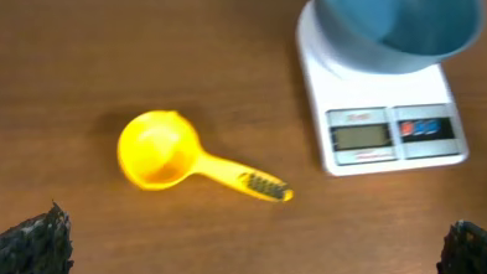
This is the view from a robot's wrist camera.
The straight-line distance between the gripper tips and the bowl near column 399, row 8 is 41.2 cm.
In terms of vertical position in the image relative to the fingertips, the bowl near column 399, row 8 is further up.
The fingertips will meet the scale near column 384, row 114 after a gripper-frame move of 12.2 cm to the right, 12.3 cm down and 28.7 cm forward.
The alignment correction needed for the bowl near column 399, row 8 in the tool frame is 15.3 cm to the right and 3.7 cm down.
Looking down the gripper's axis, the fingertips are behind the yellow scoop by 22.7 cm.
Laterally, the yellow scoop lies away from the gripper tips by 9.0 cm to the left.
